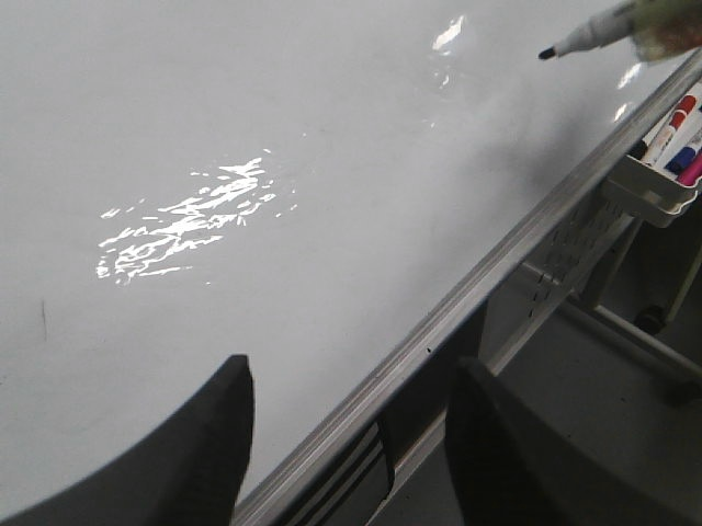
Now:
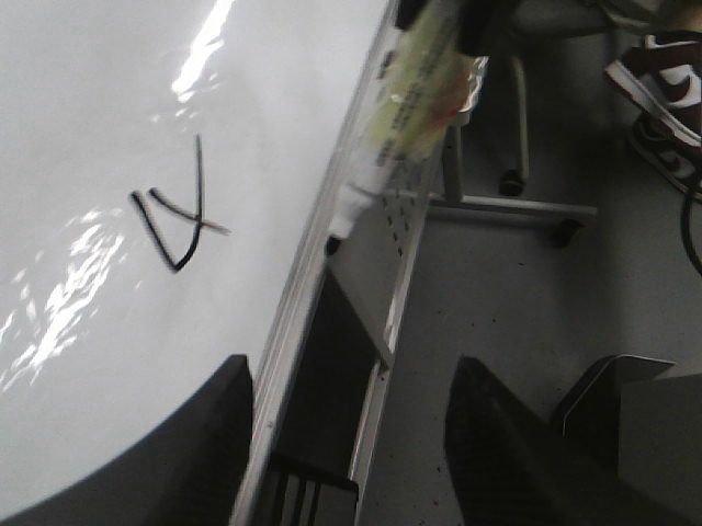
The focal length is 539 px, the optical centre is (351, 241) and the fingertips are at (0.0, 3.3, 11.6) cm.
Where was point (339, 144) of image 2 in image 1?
[578, 171]
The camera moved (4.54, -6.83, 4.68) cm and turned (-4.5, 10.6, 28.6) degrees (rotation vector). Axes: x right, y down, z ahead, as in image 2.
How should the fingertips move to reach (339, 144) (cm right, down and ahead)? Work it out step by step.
Match in image 1: (578, 171)
Lens distortion: small
Without the rotation = (578, 171) rotated by (4.5, -10.6, -28.6) degrees = (407, 60)
Shift in y = 60 - 144 = -84 px
Pixels from centre = 60 - 241 = -181 px
Depth = (focal length × move down - pixels from centre × move ahead) / shift = (539 × (-6.83) - (-181) × 4.68) / (-84) = (-3681.37 - (-847.08)) / (-84) = -2834.29 / (-84) = 33.7 cm
Right of the camera = (x - centre x) × depth / focal length = (339 - 351) × 33.7 / 539 = -0.8 cm
Down from the camera = (y - centre y) × depth / focal length = (144 - 241) × 33.7 / 539 = -6.1 cm
Offset = (right, down, depth) - fingertips = (-0.8, -6.1, 33.7) - (0.0, 3.3, 11.6) = (-0.8, -9.4, 22.1) cm
Between the fingers? no
